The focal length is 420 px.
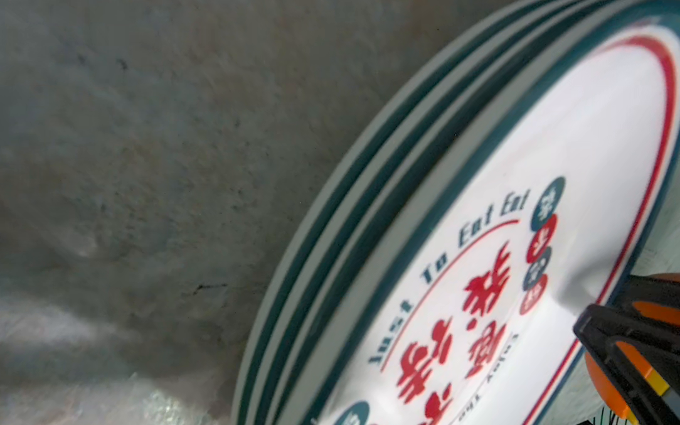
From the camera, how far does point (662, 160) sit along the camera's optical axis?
163mm

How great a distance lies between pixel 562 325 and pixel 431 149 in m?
0.163

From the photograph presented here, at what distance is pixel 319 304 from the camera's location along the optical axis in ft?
0.246

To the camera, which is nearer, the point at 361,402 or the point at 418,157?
the point at 418,157

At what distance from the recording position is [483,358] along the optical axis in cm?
16.8

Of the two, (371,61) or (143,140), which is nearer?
(143,140)

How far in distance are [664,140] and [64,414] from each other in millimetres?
199

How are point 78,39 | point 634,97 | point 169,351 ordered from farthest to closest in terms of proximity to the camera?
point 634,97 > point 169,351 > point 78,39

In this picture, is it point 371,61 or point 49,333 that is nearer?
point 49,333

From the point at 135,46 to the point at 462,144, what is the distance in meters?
0.059

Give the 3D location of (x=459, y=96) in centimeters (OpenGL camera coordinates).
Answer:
(2.2, 2.0, -8.2)

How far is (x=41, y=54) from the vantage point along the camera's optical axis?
0.067m

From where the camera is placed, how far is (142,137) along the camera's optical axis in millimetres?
81

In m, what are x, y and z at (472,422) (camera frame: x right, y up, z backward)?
(0.062, -0.093, -0.195)

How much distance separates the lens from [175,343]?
10.4 centimetres

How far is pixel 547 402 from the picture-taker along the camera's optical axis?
0.218m

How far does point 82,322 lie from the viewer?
0.284ft

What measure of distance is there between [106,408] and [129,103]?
70mm

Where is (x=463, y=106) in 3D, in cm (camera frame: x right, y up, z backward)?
(2.2, 1.8, -8.0)

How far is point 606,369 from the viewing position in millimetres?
180

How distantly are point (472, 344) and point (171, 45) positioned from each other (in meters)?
0.130

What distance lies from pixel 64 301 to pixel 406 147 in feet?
0.244

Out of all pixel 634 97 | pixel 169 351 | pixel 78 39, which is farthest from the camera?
pixel 634 97
